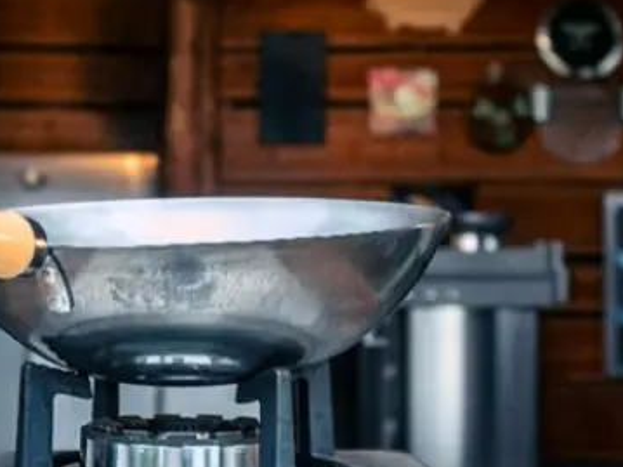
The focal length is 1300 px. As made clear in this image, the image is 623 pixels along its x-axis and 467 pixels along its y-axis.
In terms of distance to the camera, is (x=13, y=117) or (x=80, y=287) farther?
(x=13, y=117)

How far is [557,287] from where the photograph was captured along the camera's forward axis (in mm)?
4342

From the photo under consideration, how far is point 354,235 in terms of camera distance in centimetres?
65

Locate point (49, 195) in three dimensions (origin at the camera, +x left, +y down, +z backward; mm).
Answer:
(1126, -164, -5511)

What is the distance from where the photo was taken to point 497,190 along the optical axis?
19.2ft

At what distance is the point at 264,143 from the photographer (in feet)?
19.0

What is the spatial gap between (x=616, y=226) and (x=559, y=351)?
611 mm

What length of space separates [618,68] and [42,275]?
550cm

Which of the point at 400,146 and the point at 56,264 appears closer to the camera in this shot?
the point at 56,264

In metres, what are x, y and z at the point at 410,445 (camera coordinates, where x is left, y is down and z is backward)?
(-0.32, 0.69, -4.26)

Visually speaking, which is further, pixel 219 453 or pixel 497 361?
pixel 497 361

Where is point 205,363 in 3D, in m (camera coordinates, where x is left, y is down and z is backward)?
(0.06, 0.07, -0.70)

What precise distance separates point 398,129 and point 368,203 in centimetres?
509

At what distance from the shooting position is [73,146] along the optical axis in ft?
18.9

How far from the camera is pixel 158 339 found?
67cm

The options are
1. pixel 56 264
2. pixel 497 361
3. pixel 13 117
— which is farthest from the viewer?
pixel 13 117

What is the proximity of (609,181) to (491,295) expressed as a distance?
1.74m

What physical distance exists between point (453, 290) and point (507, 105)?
67.1 inches

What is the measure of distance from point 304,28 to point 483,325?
2.01 m

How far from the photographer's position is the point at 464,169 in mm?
5825

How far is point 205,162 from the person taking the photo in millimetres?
5711

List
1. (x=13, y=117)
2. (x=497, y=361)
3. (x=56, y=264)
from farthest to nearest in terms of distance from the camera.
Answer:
1. (x=13, y=117)
2. (x=497, y=361)
3. (x=56, y=264)

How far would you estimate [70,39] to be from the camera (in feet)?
18.9
